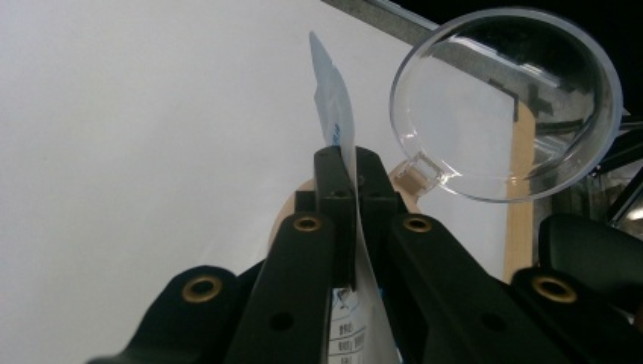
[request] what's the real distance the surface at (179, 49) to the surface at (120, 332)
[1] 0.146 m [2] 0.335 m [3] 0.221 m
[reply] 3
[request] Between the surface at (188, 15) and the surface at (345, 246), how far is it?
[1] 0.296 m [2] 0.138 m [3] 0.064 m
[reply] 1
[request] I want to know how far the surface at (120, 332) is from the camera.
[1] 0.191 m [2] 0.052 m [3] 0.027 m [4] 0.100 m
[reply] 1
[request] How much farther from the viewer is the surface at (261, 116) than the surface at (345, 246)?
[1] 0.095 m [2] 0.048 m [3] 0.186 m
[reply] 3
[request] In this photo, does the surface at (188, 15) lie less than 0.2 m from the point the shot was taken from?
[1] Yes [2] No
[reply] 2
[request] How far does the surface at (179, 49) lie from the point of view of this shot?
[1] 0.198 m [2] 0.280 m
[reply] 2
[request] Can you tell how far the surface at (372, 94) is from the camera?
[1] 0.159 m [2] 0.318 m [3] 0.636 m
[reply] 2
